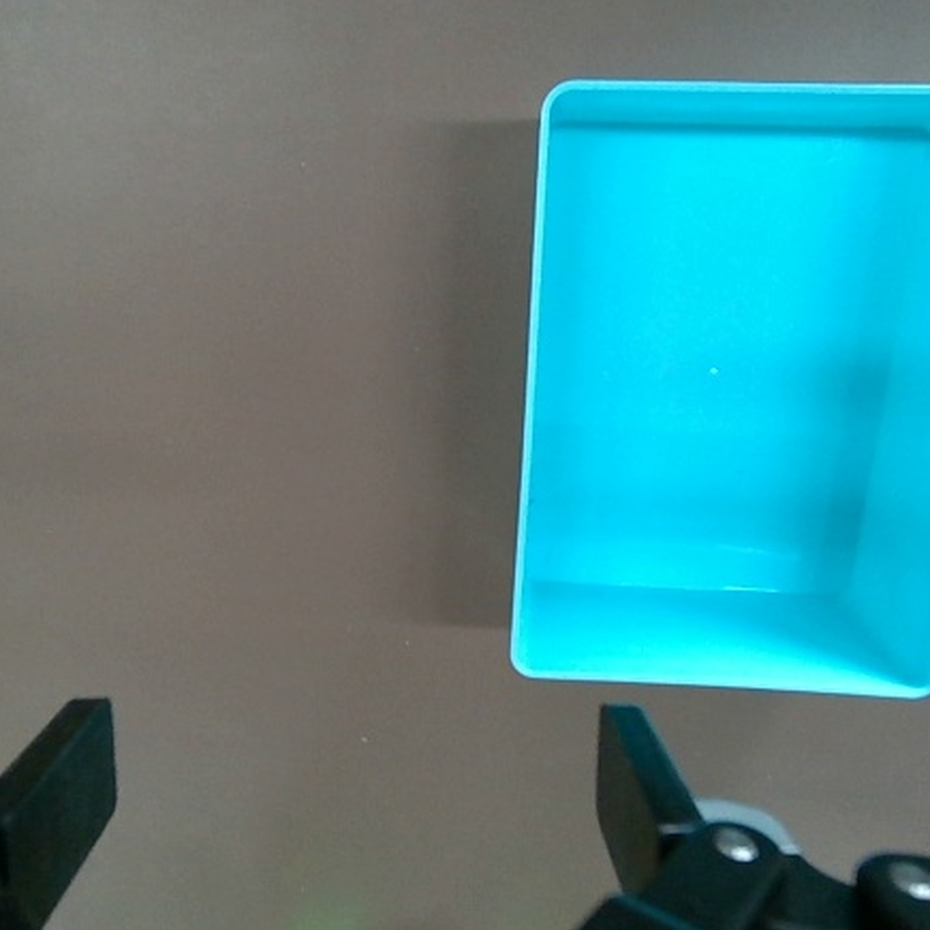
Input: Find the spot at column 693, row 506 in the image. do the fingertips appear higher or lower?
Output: lower
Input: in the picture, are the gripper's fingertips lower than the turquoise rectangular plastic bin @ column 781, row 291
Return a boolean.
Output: true
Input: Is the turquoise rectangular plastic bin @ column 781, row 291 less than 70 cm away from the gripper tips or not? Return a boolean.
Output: true
